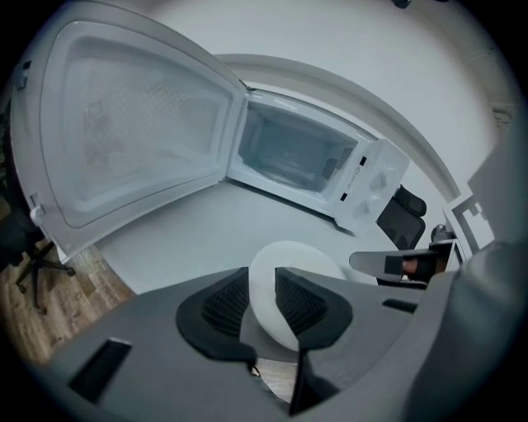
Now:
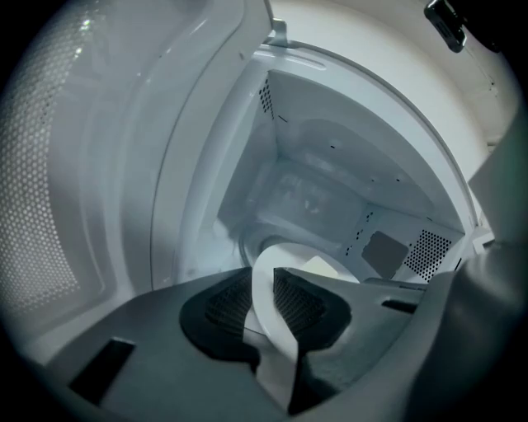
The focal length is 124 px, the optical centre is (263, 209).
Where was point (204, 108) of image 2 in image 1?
[236, 117]
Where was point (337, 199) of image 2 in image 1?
[306, 143]
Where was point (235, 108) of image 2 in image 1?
[242, 114]
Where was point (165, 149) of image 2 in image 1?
[230, 126]
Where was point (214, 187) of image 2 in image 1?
[239, 135]
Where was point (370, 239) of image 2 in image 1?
[326, 163]
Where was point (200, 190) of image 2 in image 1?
[236, 136]
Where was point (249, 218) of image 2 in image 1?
[253, 159]
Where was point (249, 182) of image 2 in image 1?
[250, 138]
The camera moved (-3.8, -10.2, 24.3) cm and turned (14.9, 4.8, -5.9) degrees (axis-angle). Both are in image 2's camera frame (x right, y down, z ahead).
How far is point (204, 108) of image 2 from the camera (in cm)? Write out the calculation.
In image 1: (236, 117)
Lens distortion: too large to triangulate
Depth ≈ 4.7 cm
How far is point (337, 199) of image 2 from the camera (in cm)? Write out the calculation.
In image 1: (306, 143)
Lens distortion: too large to triangulate
Depth ≈ 30.8 cm
